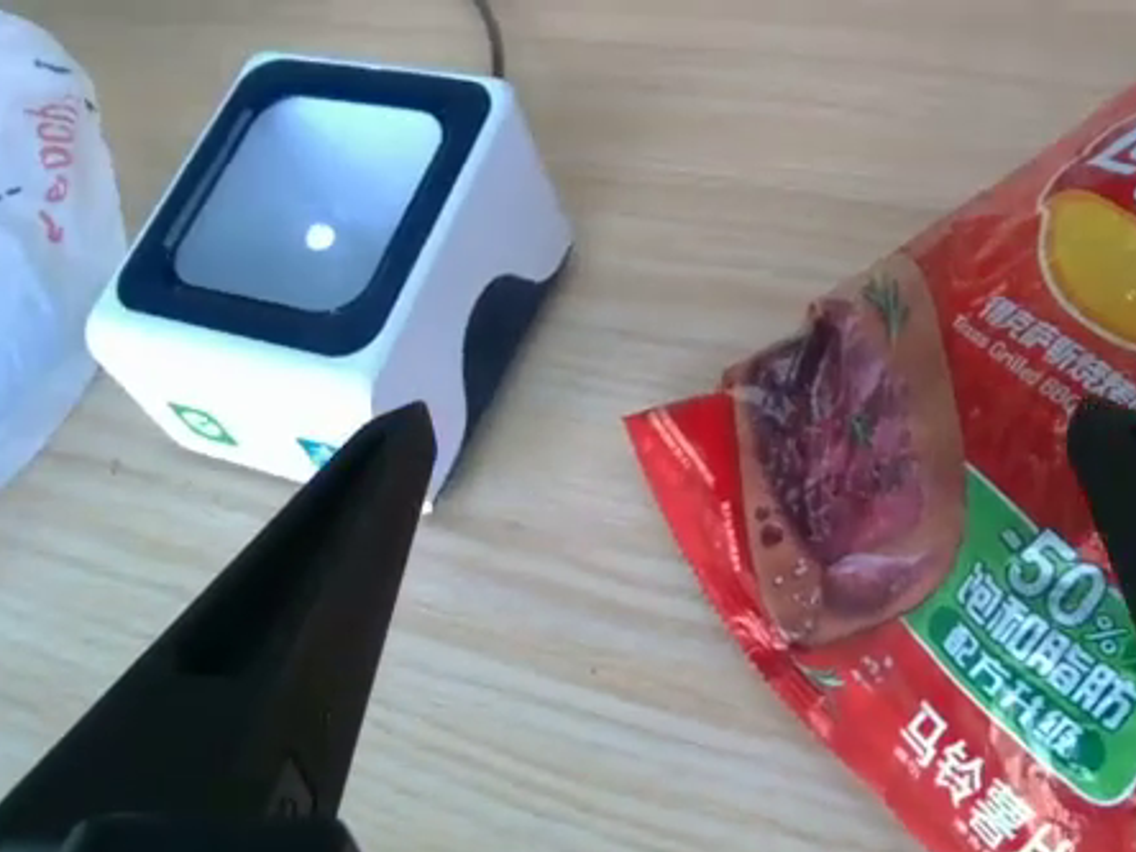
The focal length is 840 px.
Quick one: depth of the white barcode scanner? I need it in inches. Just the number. 8.7
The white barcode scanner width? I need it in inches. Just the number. 4.3
